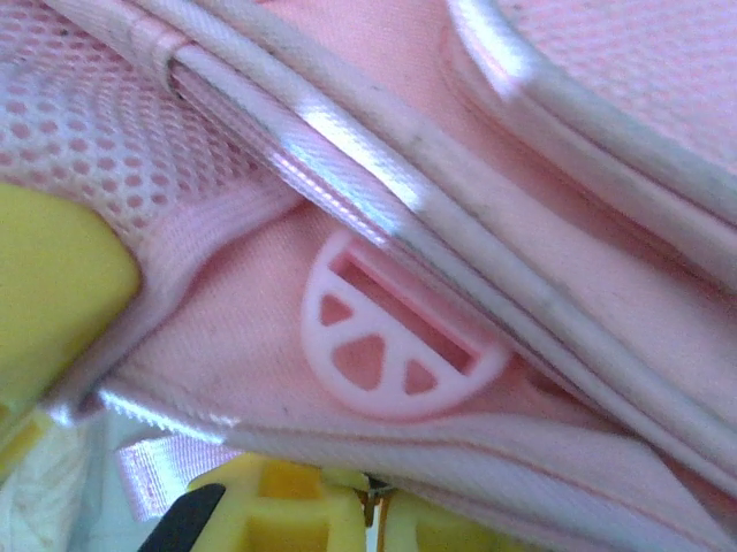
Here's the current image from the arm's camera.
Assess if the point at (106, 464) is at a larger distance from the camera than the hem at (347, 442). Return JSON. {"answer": true}
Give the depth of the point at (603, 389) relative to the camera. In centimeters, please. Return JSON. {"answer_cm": 6.6}
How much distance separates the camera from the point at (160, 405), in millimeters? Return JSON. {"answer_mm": 67}
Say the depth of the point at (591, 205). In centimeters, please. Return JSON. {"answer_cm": 7.7}
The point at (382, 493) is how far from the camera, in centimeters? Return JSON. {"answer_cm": 6.3}
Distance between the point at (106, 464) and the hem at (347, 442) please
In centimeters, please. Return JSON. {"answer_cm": 13.4}
